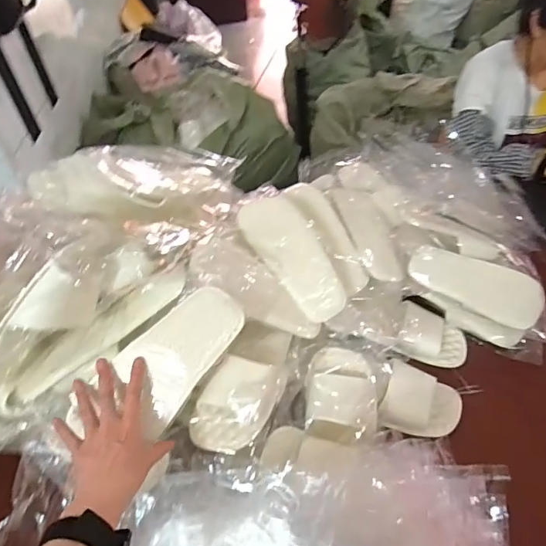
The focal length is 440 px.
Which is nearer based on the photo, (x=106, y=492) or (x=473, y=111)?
(x=106, y=492)

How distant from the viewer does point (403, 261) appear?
2.524 feet

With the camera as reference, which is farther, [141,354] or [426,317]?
[426,317]

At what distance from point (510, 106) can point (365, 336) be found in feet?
2.78

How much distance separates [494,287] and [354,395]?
1.027ft

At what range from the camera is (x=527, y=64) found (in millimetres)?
1099

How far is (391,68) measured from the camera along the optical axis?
7.402ft

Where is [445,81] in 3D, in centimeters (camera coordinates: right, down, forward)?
(70.5, -78.0, 172.7)

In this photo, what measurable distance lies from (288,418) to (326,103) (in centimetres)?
149.3

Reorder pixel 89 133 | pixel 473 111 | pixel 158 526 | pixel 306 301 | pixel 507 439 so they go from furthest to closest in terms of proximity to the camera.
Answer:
pixel 89 133
pixel 473 111
pixel 507 439
pixel 306 301
pixel 158 526

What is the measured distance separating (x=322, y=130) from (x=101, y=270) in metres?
1.45

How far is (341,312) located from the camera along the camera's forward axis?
725 mm

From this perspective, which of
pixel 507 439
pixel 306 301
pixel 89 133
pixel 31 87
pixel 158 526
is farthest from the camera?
pixel 89 133

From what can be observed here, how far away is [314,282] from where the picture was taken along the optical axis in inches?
27.67

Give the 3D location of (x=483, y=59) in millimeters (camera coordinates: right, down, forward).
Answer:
(553, -559, 1105)

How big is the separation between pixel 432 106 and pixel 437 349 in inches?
49.48

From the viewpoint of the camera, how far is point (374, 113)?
1.75 metres

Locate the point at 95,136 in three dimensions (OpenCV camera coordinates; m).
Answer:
(-0.713, -0.552, 1.780)

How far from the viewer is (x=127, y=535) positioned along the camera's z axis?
46.4cm

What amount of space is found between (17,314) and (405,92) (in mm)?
1583

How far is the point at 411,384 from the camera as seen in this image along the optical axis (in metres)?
0.67

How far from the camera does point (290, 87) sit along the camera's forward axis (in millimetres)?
2180

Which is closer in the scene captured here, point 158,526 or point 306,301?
point 158,526
